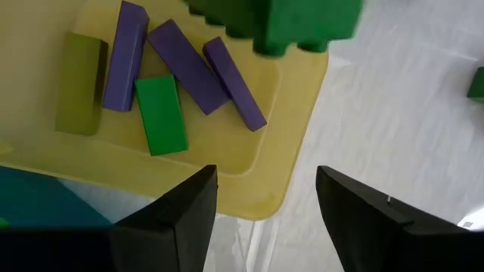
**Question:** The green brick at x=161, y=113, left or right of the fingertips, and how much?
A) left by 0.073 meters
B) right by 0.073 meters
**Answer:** A) left by 0.073 meters

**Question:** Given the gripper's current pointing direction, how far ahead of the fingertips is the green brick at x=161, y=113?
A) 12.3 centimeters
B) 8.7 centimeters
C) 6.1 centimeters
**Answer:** B) 8.7 centimeters

